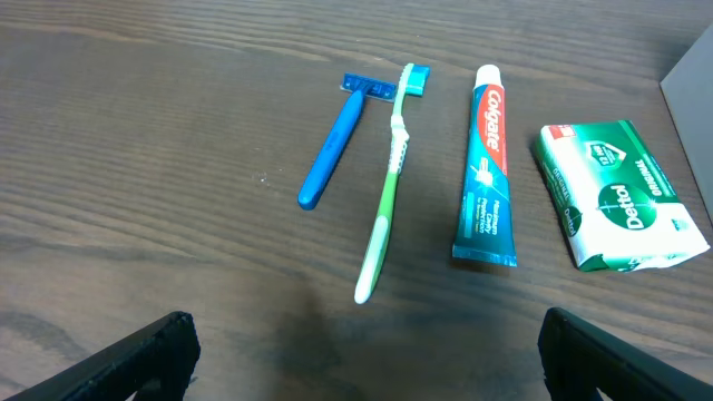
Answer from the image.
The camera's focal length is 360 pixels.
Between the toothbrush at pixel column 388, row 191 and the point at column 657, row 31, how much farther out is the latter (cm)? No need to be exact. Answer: 8
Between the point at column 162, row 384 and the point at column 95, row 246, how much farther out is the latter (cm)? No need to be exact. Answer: 13
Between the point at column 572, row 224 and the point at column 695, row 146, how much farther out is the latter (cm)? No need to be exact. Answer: 3
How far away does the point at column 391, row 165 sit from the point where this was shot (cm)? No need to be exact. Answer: 23
